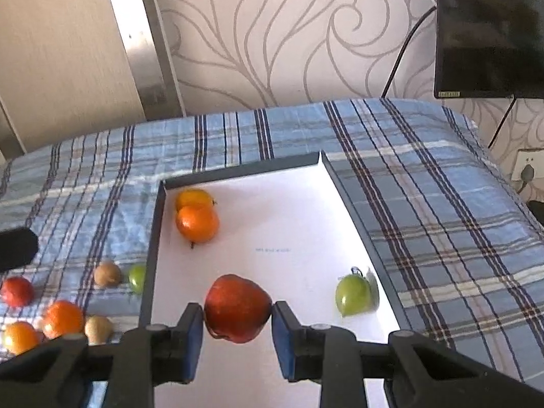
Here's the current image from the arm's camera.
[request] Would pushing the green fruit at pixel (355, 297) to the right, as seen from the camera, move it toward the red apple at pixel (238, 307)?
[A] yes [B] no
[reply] B
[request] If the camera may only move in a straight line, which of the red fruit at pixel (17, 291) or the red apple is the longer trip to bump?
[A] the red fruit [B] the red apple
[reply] A
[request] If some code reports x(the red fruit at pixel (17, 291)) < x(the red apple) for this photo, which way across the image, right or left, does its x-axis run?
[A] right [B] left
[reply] A
